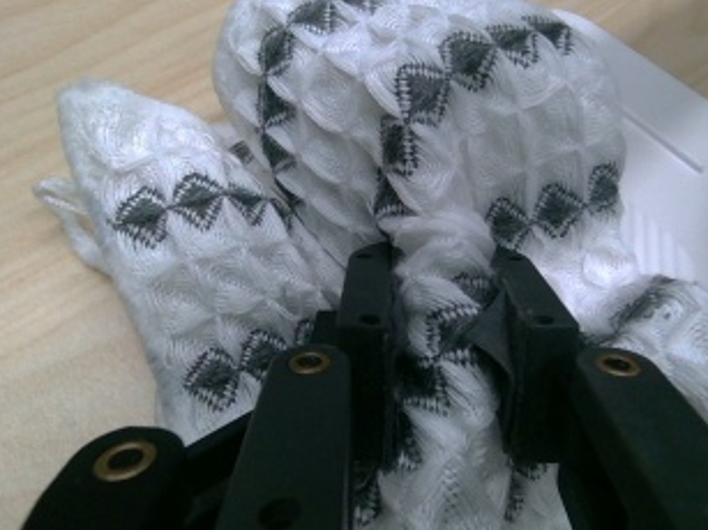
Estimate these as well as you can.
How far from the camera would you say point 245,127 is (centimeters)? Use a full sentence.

The range from the camera to point 245,127 is 9.7 cm.

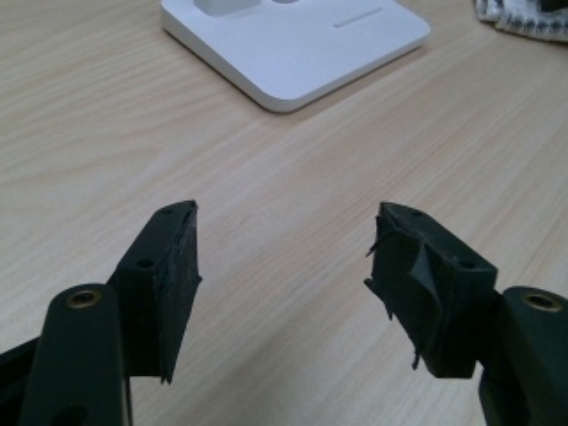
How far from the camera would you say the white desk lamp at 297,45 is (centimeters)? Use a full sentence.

The range from the camera to the white desk lamp at 297,45 is 24.1 cm.

